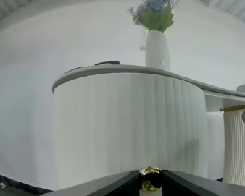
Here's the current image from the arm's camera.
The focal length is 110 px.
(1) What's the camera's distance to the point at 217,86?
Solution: That's 0.804 metres.
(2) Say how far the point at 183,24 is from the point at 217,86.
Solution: Around 0.794 metres.
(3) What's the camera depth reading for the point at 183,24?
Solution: Depth: 1.010 metres.
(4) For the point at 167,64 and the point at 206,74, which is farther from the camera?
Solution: The point at 206,74 sits farther back.
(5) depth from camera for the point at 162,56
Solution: The camera is 0.249 metres from the point at 162,56.
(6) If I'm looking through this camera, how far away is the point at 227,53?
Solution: Close to 0.896 metres.
